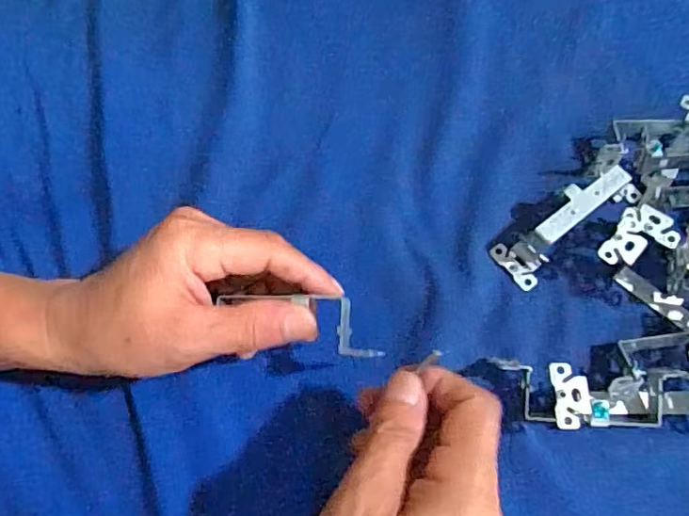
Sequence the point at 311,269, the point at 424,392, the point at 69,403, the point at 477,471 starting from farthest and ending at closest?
the point at 69,403 > the point at 311,269 > the point at 424,392 > the point at 477,471

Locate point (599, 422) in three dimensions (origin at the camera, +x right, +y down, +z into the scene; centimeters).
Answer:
(13.2, 8.5, 28.7)

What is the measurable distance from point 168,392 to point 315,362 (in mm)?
85

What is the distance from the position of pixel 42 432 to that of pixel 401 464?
0.704 ft

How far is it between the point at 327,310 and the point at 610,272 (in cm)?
17.3

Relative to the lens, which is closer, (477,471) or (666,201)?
(477,471)

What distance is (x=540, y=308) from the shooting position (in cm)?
33.1

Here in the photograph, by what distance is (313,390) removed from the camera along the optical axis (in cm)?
31.6

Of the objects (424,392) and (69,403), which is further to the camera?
(69,403)

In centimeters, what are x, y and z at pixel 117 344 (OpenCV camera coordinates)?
(-10.5, 4.0, 25.5)

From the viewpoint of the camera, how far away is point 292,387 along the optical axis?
0.32 meters

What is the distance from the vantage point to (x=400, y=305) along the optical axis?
0.34 metres

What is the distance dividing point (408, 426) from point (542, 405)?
113 mm

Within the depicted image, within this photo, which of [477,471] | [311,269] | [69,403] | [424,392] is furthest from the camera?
[69,403]

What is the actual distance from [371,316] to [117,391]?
0.15 m

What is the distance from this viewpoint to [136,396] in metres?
0.31

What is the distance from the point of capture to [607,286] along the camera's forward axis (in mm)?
333

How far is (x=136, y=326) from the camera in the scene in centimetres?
25.2

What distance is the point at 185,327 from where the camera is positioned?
0.25m

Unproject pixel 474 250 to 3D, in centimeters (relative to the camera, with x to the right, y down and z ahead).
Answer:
(8.1, -0.4, 34.4)

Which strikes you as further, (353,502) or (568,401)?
(568,401)

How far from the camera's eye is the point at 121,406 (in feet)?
1.04

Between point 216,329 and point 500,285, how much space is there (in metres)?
0.17
